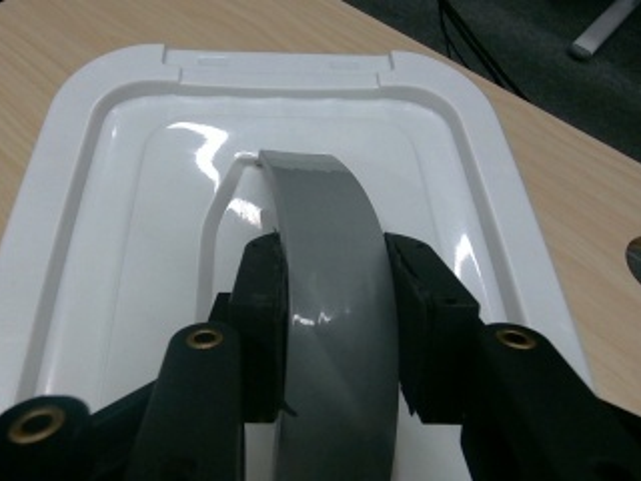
How far is the point at (621, 307) from the point at (521, 43)?
A. 80.9 in
B. 54.6 in
Answer: B
From where this photo was taken, how far away is the point at (521, 43)?
A. 33.0 in
B. 55.9 in
Answer: B
What's the distance from my viewpoint to the point at (355, 377)?
A. 6.7 in
B. 4.7 in
C. 3.2 in
Answer: C
depth from camera for the point at (603, 113)
A. 51.4 in
B. 27.4 in
C. 96.4 in
D. 180.9 in
Answer: A
